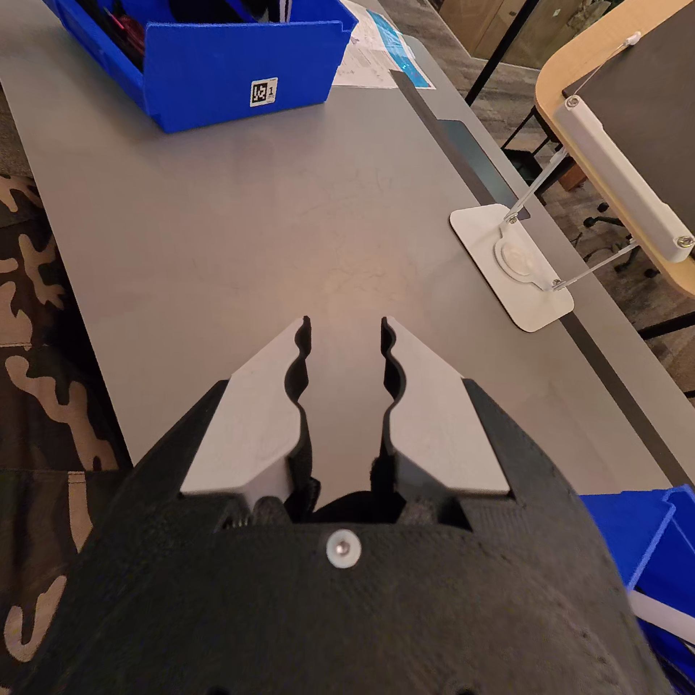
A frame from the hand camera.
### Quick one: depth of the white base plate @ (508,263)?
The camera is 45.9 centimetres from the white base plate @ (508,263).

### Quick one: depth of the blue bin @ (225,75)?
The camera is 32.1 centimetres from the blue bin @ (225,75).

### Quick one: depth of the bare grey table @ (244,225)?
The camera is 32.9 centimetres from the bare grey table @ (244,225).

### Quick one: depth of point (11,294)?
The camera is 25.9 centimetres from point (11,294).

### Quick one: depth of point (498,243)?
The camera is 47.3 centimetres from point (498,243).

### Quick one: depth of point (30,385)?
The camera is 24.2 centimetres from point (30,385).

